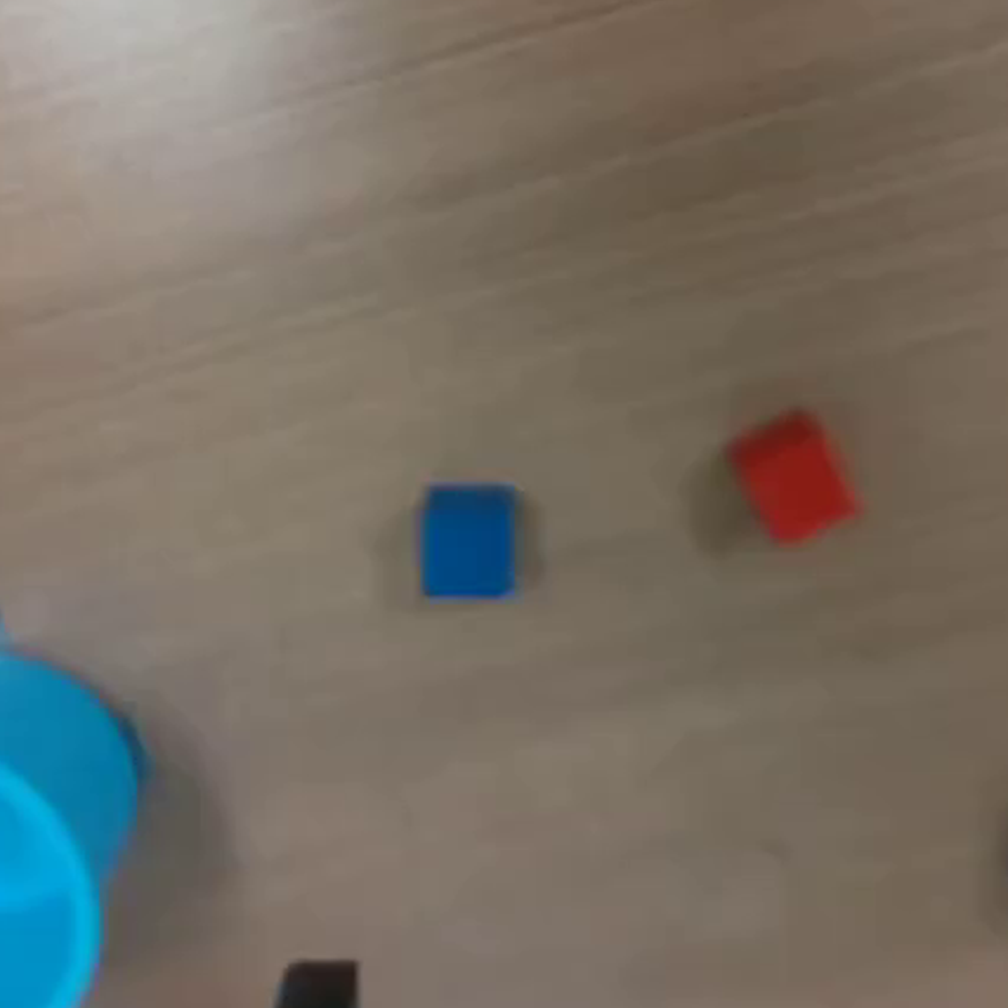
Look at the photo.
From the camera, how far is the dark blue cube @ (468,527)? 15.5 in
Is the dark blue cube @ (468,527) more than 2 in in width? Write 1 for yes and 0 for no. 0
